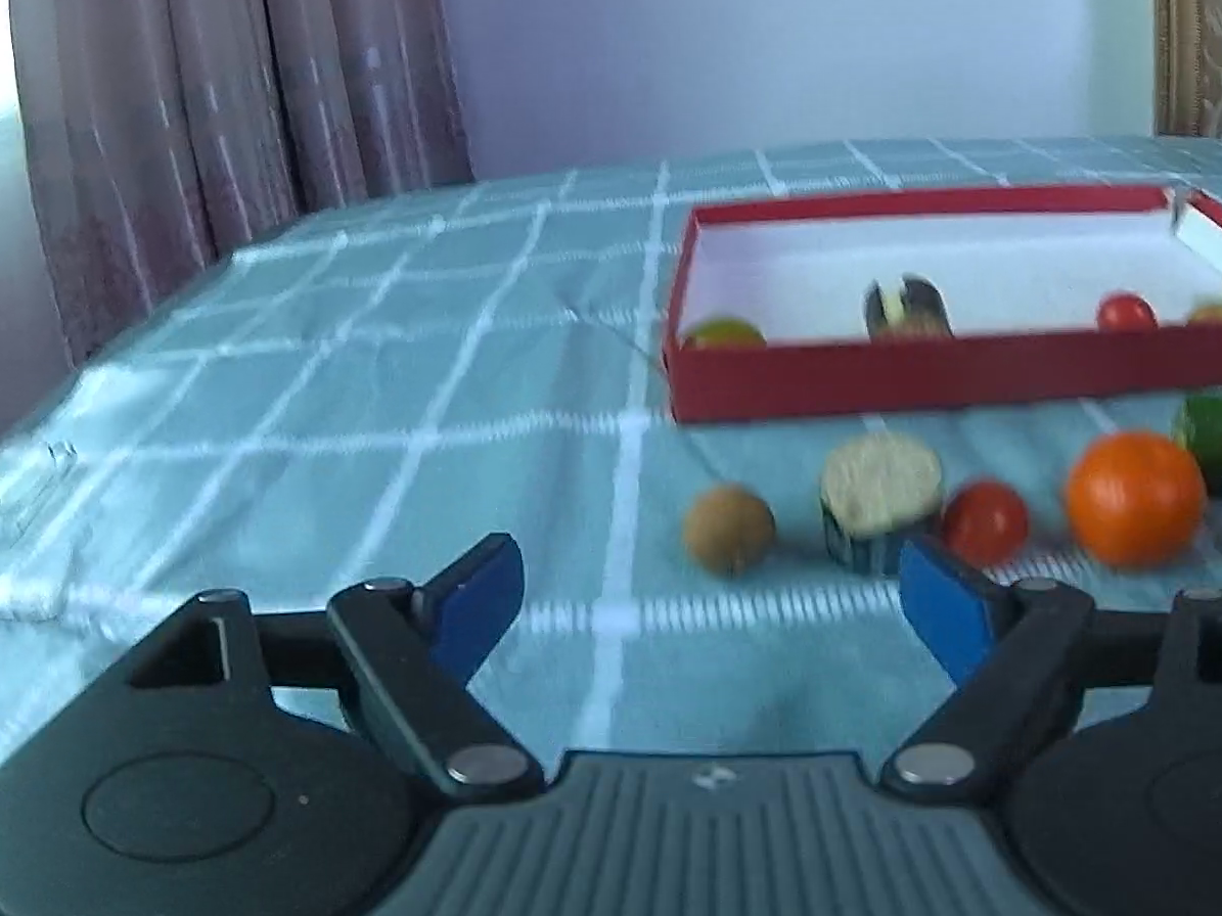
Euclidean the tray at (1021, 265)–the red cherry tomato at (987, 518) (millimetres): 241
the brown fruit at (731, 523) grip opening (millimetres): 26
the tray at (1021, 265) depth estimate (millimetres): 399
